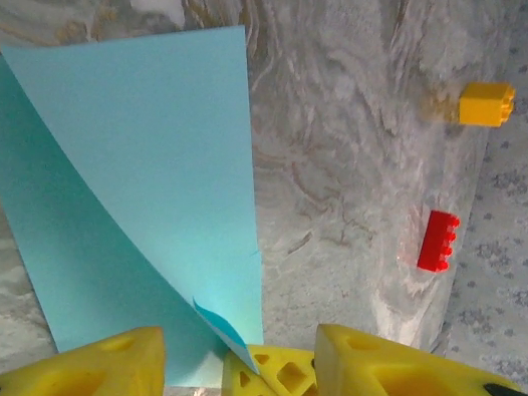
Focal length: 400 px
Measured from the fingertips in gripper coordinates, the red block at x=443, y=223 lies 21.5 centimetres to the right, 12.7 centimetres down and 29.1 centimetres forward.
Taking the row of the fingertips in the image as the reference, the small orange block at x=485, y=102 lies above it.
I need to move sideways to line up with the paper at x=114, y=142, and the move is 3.9 centimetres to the left.
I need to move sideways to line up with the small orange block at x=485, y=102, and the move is 24.9 centimetres to the right.
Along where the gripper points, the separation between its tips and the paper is 5.1 centimetres.
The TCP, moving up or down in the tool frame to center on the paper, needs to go 3.4 centimetres up.
